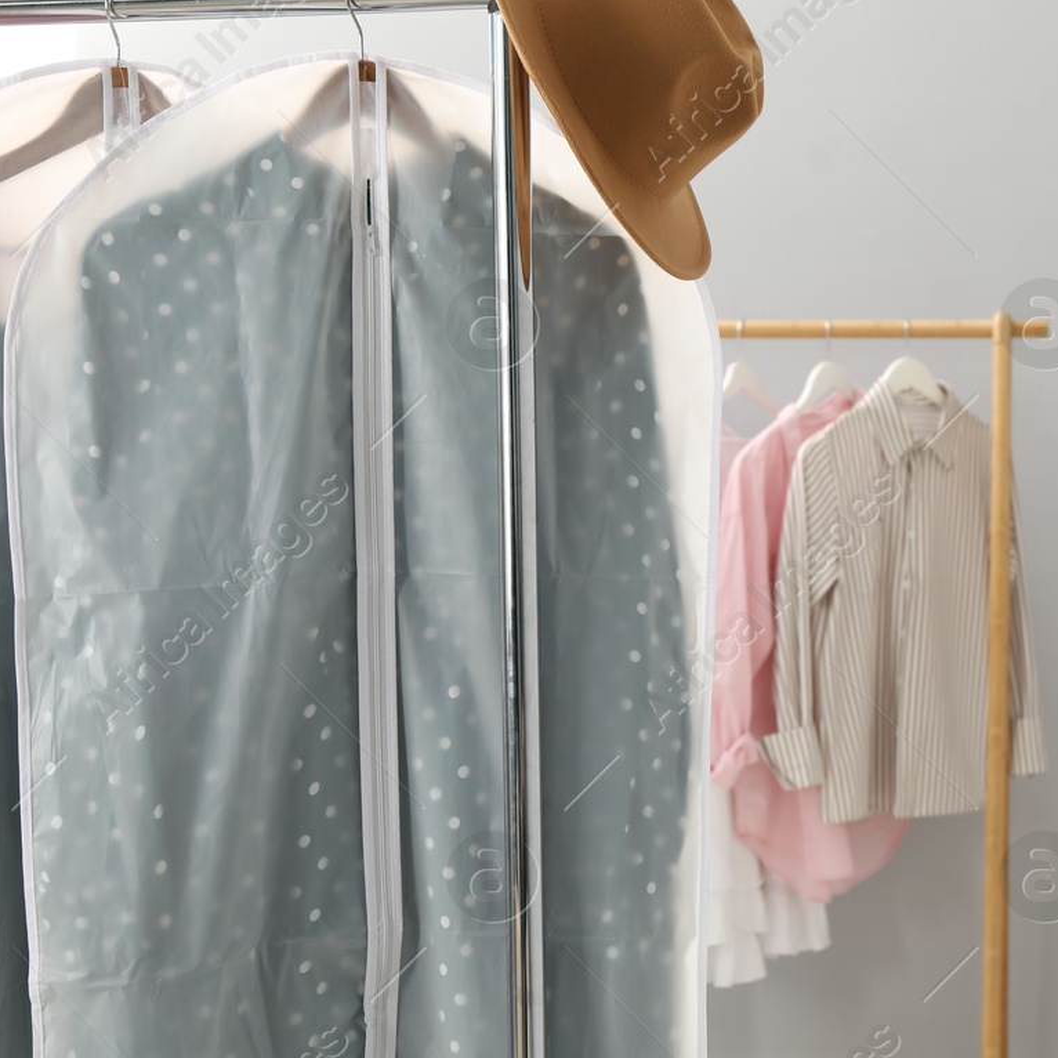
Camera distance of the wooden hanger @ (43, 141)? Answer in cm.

184.5 cm

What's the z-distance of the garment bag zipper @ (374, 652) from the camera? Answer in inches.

72.0 in

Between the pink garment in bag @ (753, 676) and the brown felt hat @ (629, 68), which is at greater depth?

the pink garment in bag

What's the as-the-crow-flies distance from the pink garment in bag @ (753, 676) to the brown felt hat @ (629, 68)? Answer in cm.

177.0 cm

